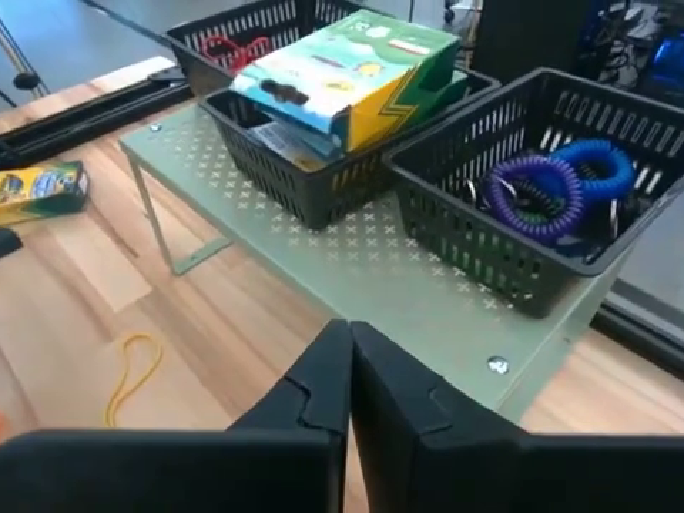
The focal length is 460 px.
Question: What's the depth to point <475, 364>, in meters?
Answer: The depth is 0.212 meters.

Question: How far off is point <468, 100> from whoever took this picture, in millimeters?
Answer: I'd estimate 276 millimeters.

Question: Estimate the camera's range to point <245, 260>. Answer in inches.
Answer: 18.3 inches.

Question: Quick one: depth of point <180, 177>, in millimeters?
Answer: It's roughly 311 millimeters from the lens.

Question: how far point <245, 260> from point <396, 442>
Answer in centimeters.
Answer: My estimate is 41.4 centimeters.

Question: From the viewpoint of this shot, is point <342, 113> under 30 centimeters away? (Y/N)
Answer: Y

